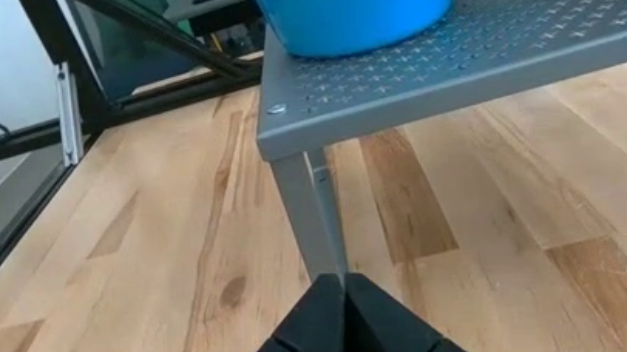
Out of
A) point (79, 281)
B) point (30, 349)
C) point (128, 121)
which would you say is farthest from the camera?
point (128, 121)

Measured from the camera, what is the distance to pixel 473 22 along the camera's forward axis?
0.26 metres

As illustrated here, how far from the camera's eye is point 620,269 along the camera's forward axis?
0.27 meters

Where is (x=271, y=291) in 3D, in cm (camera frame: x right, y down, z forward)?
(-2.9, 7.8, 33.4)

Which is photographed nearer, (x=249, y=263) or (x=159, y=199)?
(x=249, y=263)

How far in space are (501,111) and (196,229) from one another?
0.29 meters

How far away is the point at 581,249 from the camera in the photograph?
29.4 cm

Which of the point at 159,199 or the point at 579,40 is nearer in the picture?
the point at 579,40

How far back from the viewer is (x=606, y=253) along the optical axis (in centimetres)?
28.6

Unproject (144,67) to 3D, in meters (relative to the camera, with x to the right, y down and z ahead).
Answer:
(-0.288, -0.184, 0.853)

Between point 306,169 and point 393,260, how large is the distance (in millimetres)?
135

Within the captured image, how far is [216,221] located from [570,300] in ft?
0.92

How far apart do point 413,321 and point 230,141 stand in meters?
0.52

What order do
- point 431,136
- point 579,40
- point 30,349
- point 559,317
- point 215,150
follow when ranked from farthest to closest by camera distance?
point 215,150
point 431,136
point 30,349
point 559,317
point 579,40

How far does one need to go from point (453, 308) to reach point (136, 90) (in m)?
0.70

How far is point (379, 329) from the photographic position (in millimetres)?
75

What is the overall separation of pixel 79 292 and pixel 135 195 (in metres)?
0.15

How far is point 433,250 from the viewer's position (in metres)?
0.33

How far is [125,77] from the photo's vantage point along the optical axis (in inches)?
33.54

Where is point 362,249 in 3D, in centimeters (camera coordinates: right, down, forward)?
(3.3, 5.1, 34.7)

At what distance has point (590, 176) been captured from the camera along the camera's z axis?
1.153 ft

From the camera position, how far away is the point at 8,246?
50.6 centimetres

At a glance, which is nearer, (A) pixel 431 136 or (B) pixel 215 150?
(A) pixel 431 136
